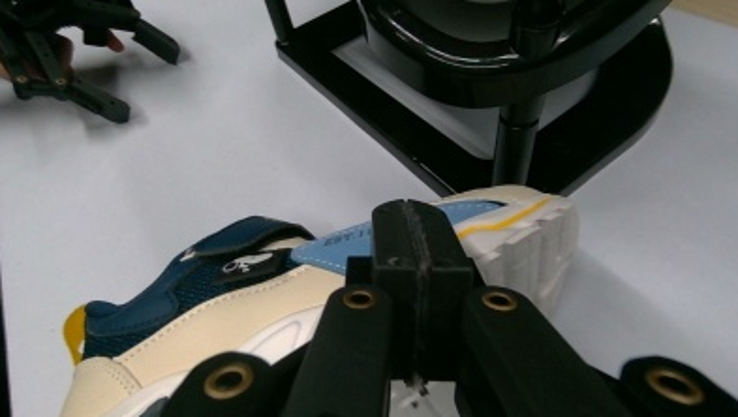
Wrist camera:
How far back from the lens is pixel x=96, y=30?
approximately 35.7 centimetres
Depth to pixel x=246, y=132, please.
approximately 30.2 centimetres
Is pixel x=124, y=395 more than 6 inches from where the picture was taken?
no
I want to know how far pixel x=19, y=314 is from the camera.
approximately 23.6 centimetres
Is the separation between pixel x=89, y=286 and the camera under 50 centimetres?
yes
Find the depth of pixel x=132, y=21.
approximately 34.6 centimetres
